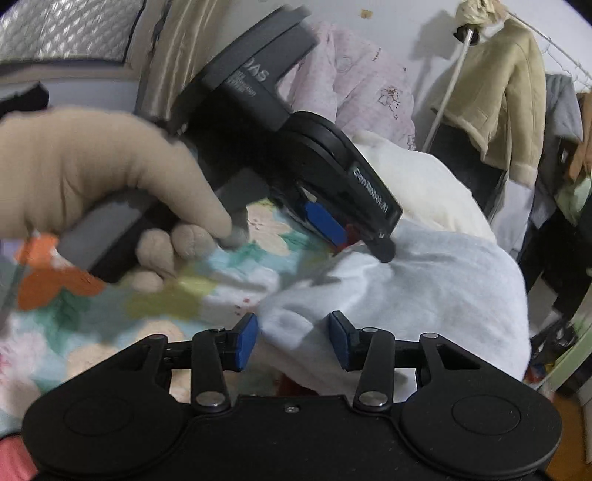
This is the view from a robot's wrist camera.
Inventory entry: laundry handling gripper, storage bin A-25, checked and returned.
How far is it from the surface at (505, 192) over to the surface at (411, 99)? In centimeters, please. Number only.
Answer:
52.8
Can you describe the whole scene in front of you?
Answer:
You are in a cluttered room, with a floral cloth spread out on the left and pale, crumpled fabric near your dark gripper. A gloved hand holds a second black gripper device that reaches towards the fabric. Behind them, a pink patterned garment and a tan coat hang near the wall, with more clothes on the right.
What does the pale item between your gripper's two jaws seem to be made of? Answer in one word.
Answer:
Fabric
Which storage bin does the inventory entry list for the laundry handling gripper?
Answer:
The entry lists storage bin A-25.
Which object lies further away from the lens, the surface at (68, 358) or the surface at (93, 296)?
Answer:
surface at (93, 296)
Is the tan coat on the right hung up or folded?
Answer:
The tan coat is hung up.
